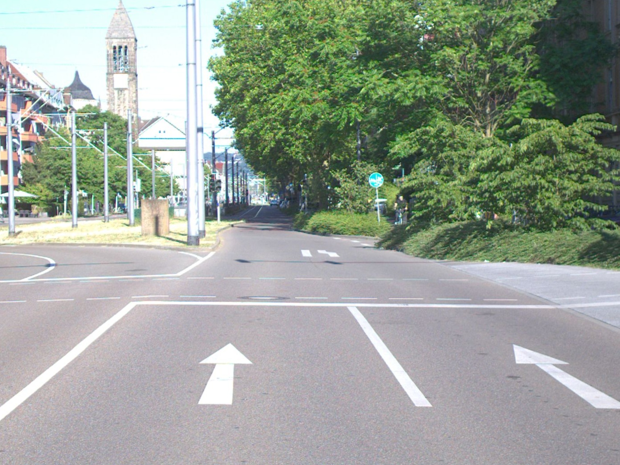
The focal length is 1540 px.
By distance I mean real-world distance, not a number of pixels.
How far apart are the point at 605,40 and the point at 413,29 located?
15200mm

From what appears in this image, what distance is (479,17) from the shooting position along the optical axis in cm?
6469

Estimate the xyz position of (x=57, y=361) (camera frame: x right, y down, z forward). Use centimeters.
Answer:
(-236, 120, 1435)

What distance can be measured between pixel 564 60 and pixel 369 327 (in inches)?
2007

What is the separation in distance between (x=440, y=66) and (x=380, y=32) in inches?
131

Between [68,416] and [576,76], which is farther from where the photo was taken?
[576,76]

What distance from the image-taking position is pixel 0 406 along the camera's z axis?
36.9 ft

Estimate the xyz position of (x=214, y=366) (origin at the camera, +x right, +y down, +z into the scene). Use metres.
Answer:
(-0.87, 1.21, 13.97)

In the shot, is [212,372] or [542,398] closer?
[542,398]

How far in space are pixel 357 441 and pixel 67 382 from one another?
3562 millimetres

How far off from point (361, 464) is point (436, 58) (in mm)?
59527

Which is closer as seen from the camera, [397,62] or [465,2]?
[465,2]

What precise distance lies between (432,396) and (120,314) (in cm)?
823

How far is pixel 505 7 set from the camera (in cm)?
6675

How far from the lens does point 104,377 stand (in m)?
13.0

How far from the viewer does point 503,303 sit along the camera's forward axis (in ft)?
72.8

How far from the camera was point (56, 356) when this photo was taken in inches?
583

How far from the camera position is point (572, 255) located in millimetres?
33503

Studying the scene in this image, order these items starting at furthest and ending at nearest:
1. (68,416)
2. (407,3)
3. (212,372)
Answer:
(407,3) > (212,372) > (68,416)

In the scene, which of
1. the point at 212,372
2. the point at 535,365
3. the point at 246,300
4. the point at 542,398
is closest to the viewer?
the point at 542,398

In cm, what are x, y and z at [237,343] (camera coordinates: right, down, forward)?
(-76, 114, 1597)

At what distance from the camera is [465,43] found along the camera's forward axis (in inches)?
2751

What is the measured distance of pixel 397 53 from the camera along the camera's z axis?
225ft
